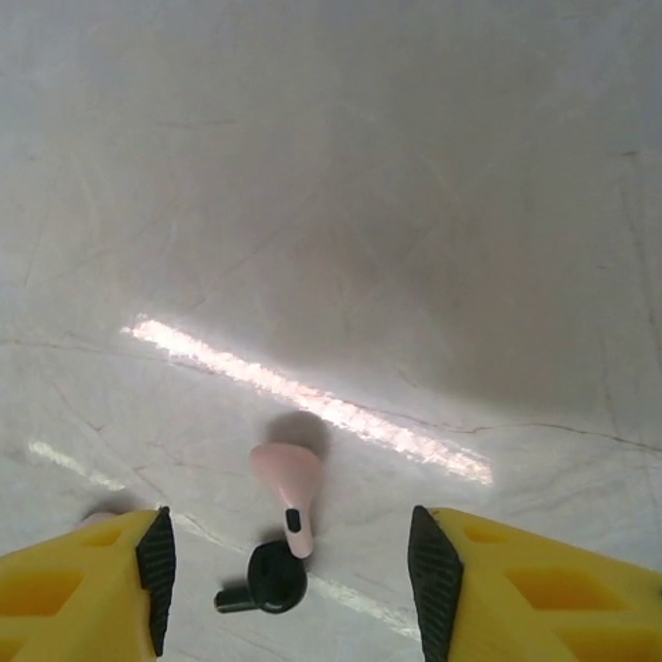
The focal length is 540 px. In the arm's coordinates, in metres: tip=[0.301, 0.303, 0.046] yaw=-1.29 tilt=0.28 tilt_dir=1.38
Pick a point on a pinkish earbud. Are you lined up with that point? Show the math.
Pinkish earbud: at (290, 469)
Spot straight below the gripper: (327, 438)
Error right in the image: about -0.007 m
Error up in the image: about -0.007 m
Image right, in the arm's axes = (cos(yaw), sin(yaw)) = (cos(-1.29), sin(-1.29)) = (0.277, -0.961)
Image up, in the arm's axes = (-sin(yaw), cos(yaw)) = (0.961, 0.277)
Move = error right * image right + error up * image up = -0.007 * (0.277, -0.961) + (-0.007) * (0.961, 0.277) = (-0.009, 0.005) m
Goal = tip + move = (0.301, 0.303) + (-0.009, 0.005) = (0.292, 0.308) m
Distance to move = sqrt((-0.009)^2 + 0.005^2) = 0.010 m
Lined up (within 0.02 m)? 0.010 < 0.02, so yes
